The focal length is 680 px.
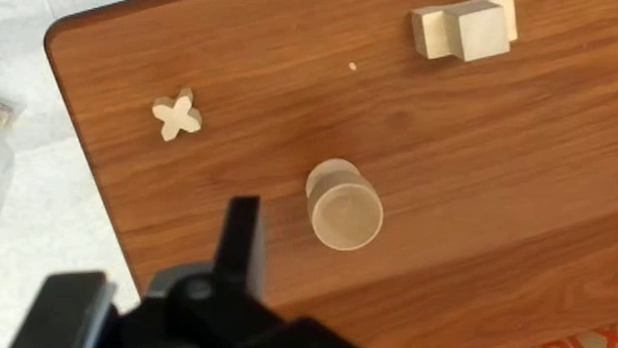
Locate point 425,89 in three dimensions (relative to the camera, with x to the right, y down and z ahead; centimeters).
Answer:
(8.1, -5.9, 46.4)

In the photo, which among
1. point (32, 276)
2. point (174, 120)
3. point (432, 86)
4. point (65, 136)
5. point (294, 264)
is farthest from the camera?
point (32, 276)

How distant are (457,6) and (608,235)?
22.2 centimetres

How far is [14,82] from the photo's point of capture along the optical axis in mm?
1182

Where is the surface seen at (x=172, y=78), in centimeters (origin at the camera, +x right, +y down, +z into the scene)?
(-9.0, -6.4, 44.8)

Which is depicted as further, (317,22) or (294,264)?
(294,264)

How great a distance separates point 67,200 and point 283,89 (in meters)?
0.925

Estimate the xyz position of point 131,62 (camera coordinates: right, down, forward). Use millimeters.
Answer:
(-115, -73, 443)

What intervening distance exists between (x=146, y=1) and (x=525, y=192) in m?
0.298

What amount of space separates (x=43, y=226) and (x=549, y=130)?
1.052 meters

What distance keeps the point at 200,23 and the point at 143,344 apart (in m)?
0.351

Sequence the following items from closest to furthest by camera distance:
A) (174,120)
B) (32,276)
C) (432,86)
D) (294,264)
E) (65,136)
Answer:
(174,120) → (432,86) → (294,264) → (65,136) → (32,276)

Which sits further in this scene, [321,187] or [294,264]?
[294,264]

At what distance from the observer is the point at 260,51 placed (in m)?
0.446

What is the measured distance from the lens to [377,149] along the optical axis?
47.4 cm

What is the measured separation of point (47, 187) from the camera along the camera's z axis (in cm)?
125.8

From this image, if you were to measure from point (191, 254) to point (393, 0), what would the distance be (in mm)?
227

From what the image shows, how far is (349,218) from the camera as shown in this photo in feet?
1.411

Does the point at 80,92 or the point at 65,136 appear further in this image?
the point at 65,136

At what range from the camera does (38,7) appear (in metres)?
1.136

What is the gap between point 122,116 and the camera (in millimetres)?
455

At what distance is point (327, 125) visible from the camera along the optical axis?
0.467 meters

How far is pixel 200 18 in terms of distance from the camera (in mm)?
437
